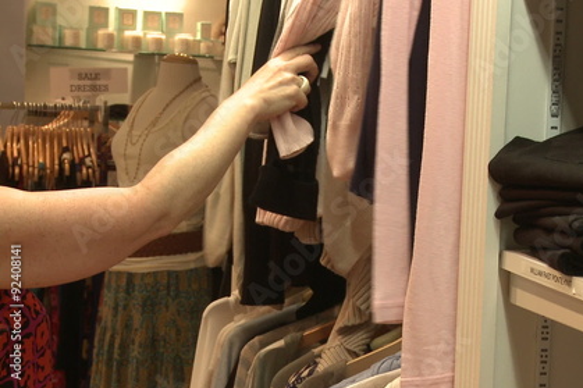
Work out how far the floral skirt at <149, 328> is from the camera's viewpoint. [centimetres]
Depth: 362.9 cm.
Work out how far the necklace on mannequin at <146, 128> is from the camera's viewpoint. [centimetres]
Depth: 355.4 cm.
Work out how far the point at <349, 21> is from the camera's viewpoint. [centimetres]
Depth: 222.2 cm.
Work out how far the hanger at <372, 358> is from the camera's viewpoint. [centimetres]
Depth: 252.7 cm.
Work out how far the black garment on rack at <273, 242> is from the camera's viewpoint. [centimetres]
Depth: 275.5 cm.
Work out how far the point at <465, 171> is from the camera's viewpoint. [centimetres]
Depth: 192.8 cm.
